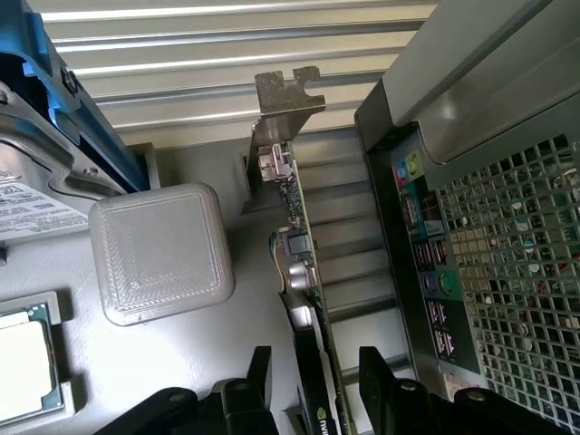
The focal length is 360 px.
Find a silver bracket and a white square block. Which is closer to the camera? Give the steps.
Silver bracket: pixel (285, 100), depth ≈ 10.0 cm
White square block: pixel (163, 249), depth ≈ 7.7 cm
Comparison: 7.7 < 10.0
Answer: white square block
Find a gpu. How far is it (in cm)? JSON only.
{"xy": [304, 272], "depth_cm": 14.2}
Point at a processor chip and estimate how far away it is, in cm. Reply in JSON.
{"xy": [23, 362], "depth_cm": 17.8}
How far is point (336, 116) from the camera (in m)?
0.249
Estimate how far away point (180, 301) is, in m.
0.077
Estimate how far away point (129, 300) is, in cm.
7.5
